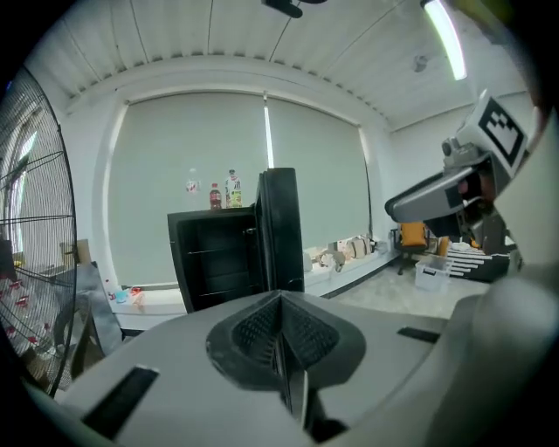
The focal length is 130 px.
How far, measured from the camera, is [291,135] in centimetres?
140.3

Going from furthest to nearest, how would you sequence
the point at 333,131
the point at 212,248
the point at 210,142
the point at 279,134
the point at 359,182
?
the point at 359,182 → the point at 333,131 → the point at 279,134 → the point at 210,142 → the point at 212,248

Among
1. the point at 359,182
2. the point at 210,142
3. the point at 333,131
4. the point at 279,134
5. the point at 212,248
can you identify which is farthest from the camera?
the point at 359,182

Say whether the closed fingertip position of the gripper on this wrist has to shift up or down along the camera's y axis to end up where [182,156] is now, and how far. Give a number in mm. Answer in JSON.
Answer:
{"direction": "up", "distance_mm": 734}

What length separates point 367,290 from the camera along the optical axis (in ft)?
4.785

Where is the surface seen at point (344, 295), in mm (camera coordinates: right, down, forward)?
(851, 858, 1434)

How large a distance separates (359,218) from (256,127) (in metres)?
1.910

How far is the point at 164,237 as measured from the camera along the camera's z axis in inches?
40.47

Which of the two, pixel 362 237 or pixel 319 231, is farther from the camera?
pixel 362 237

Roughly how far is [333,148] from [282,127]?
30.76 inches

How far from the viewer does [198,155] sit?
1.089 meters

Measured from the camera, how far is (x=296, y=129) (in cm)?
142.3

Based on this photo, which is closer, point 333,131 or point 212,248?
point 212,248

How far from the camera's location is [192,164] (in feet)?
3.533

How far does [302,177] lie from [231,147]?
844 millimetres

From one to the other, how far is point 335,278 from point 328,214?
78.9 cm

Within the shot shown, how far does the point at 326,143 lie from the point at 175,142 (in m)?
1.821

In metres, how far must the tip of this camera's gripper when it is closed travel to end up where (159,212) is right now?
1.425

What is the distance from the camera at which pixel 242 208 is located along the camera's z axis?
539mm

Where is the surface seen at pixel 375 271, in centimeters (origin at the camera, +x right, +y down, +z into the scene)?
(156.0, 71.4, 174.5)

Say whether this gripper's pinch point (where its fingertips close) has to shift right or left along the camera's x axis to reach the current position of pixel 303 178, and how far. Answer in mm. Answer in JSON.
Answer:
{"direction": "right", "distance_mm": 310}

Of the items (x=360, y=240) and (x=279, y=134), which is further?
(x=360, y=240)

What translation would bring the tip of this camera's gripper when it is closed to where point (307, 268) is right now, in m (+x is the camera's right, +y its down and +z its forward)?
(0.332, 0.408, 1.294)

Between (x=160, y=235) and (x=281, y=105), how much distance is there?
6.703ft

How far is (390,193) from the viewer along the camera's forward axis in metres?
1.863

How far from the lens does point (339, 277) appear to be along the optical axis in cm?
142.8

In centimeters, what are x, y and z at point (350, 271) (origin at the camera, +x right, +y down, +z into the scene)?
(94.1, 56.1, 149.9)
